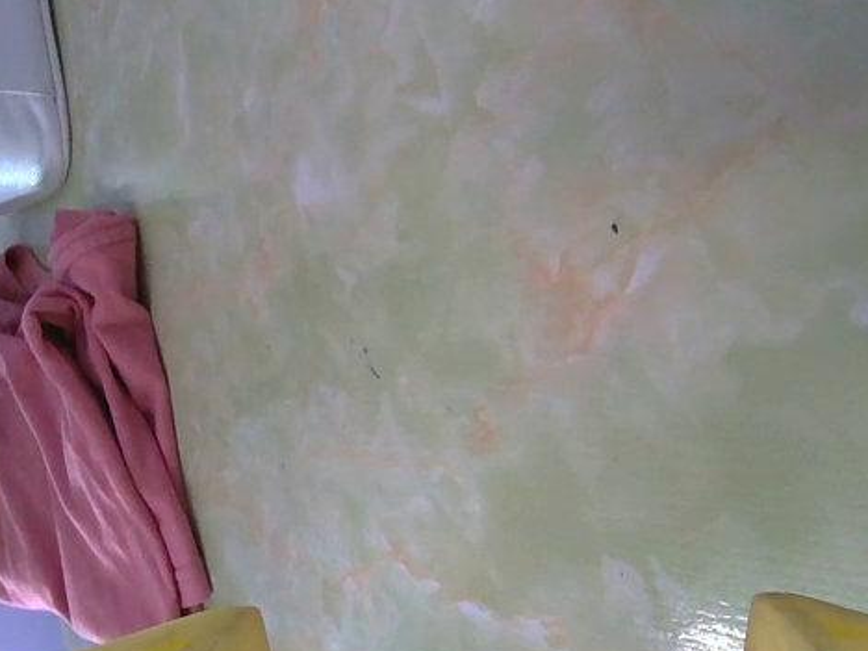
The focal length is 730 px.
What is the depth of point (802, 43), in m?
0.13
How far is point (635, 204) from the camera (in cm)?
15.7
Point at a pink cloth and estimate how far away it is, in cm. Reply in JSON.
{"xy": [69, 522], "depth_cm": 40.8}
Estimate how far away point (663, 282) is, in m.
0.15
